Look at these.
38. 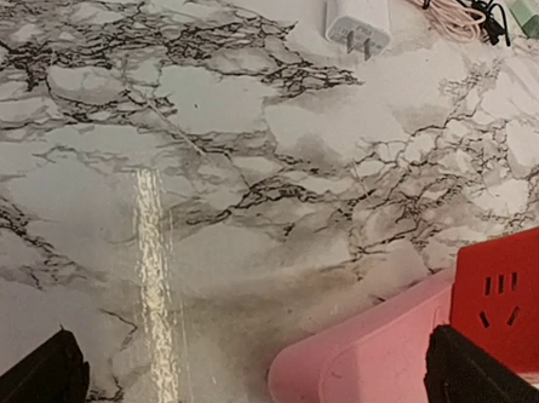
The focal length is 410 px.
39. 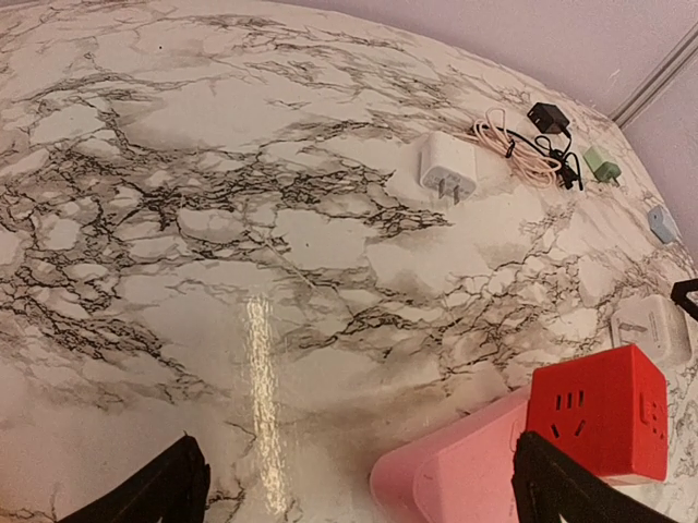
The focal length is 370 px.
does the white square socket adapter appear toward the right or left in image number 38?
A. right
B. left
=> A. right
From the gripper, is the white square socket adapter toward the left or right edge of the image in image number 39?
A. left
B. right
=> B. right
